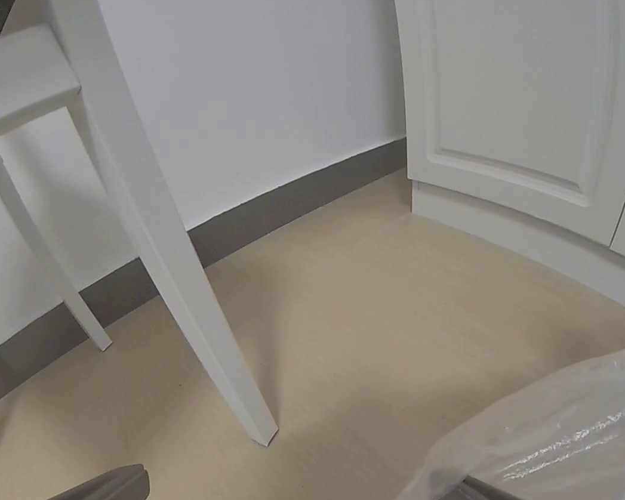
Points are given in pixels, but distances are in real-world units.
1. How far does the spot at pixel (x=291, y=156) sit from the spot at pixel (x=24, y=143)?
20.2 inches
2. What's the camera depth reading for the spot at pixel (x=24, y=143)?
14.2 inches
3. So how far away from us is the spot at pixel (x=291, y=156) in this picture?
27.5 inches
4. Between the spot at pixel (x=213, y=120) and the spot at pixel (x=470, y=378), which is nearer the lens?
The spot at pixel (x=470, y=378)
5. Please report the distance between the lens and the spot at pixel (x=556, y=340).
14.1 inches
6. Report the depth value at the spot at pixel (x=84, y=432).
12.5 inches
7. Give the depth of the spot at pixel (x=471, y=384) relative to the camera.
12.8 inches
